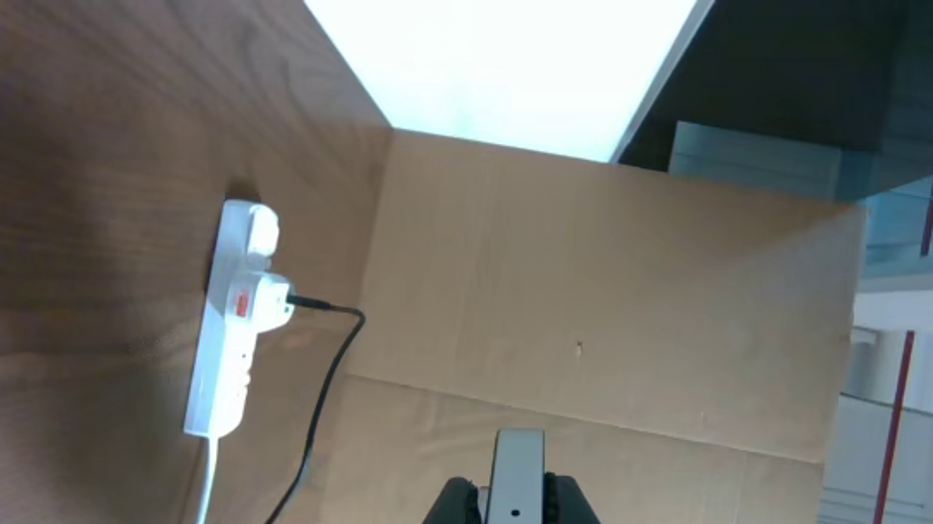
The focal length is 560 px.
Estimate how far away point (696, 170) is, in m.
0.903
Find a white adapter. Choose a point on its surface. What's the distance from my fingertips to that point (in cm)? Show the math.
Where the fingertips would meet: pixel (507, 508), depth: about 9.5 cm
White adapter: pixel (246, 308), depth: about 45.6 cm
Ahead = object depth - fingertip depth = 45.6 - 9.5 = 36.1 cm
Right of the fingertips: about -21.8 cm
Down from the fingertips: about -3.5 cm
Straight-line distance = sqrt(ahead^2 + right^2 + down^2) = sqrt(36.1^2 + (-21.8)^2 + (-3.5)^2) = 42.3 cm
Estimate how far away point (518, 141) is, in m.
0.873
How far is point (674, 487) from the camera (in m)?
0.867
